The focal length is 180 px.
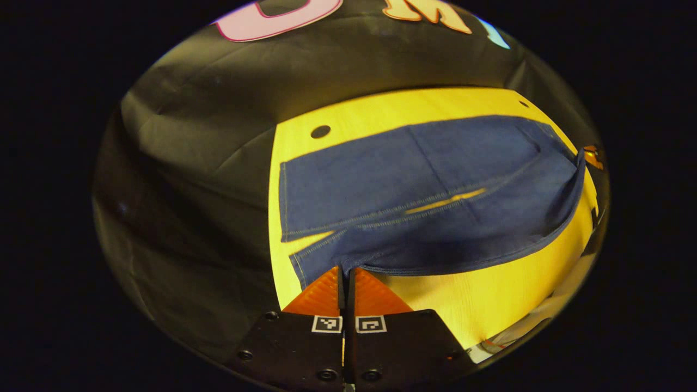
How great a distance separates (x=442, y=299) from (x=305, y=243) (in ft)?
0.843

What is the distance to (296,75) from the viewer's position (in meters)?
0.350

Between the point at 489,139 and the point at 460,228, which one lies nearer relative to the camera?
the point at 460,228

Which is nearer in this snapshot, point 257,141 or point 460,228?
point 460,228

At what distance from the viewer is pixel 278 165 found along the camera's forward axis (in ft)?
1.339

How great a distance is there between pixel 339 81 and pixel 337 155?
287 millimetres

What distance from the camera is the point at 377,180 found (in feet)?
1.052

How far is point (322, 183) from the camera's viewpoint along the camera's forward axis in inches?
13.68

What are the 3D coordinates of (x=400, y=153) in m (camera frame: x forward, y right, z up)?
(0.338, 0.108, 0.110)

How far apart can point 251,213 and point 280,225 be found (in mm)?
515

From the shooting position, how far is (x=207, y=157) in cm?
46.9

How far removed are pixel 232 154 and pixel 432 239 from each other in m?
0.677

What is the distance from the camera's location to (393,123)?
386 millimetres

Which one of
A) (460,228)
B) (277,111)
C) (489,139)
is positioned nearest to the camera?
(460,228)

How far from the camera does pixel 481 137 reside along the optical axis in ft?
0.993

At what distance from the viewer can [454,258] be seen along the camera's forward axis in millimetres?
203

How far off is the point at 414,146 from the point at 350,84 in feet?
1.021

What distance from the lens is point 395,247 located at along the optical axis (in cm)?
24.2

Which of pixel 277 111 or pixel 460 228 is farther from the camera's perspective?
pixel 277 111

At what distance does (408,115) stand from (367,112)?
0.114 meters

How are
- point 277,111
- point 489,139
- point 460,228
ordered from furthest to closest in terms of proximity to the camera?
point 277,111, point 489,139, point 460,228

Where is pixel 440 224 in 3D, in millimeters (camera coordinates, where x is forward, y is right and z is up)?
(242, 142, -43)

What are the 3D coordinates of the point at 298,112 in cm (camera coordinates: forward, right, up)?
(48.7, -16.5, 32.2)
